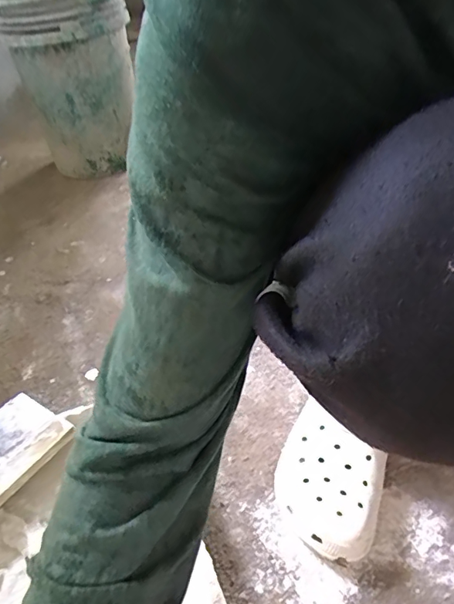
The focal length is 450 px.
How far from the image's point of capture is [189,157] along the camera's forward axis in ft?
0.659

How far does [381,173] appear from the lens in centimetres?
15.2

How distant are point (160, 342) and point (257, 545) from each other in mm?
343

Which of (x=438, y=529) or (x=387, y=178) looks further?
(x=438, y=529)

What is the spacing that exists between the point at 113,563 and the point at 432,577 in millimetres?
346

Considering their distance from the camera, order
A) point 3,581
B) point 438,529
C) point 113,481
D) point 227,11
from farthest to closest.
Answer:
point 438,529 > point 3,581 > point 113,481 > point 227,11

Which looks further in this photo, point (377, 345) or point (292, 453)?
point (292, 453)

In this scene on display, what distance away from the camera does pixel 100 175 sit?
117.3 centimetres

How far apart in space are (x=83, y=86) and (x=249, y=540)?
1.044m

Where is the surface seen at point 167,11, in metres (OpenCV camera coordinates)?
(-0.024, -0.115, 0.181)

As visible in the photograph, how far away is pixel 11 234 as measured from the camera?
0.998 metres

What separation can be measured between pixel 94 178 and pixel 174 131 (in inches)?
41.74

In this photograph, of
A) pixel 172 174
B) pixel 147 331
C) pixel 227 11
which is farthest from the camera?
pixel 147 331

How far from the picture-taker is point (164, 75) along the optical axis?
0.618 feet

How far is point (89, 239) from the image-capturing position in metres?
0.967

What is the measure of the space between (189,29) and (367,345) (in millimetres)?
137

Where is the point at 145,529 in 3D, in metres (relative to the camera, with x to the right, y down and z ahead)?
(-0.050, 0.139, 0.272)

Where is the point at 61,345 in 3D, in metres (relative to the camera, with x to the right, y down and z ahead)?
(-0.273, 0.071, 0.735)

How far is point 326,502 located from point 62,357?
0.456m

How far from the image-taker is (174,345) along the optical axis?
24.1 cm

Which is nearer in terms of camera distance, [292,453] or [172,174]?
[172,174]

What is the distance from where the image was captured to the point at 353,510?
1.481 feet

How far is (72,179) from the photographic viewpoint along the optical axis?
1.227 meters
